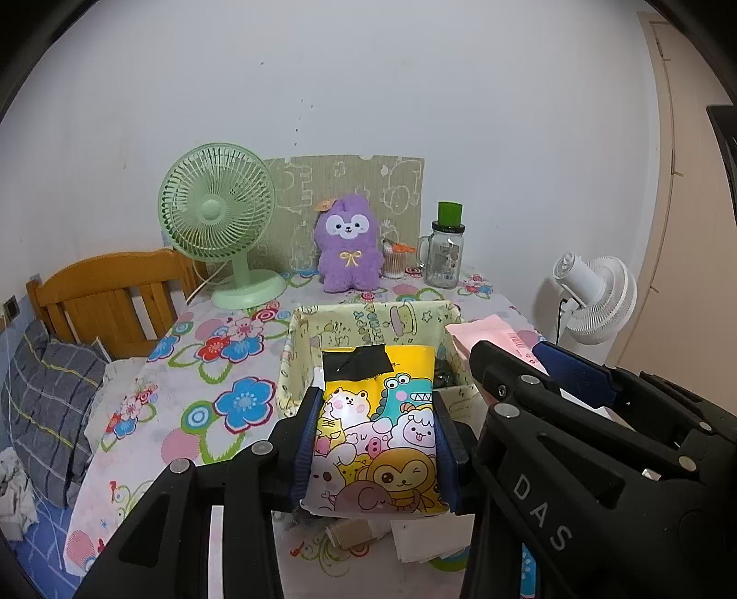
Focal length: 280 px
From the lens, the purple plush is about 56 centimeters away.
The breadth of the purple plush is about 13 centimeters.
Between the green desk fan and the yellow cartoon tissue pack, the one lying at greater depth is the green desk fan.
The camera sees the pale yellow fabric basket at a depth of 34 centimeters.
Relative to the camera, the green lid sits at a depth of 54 centimeters.
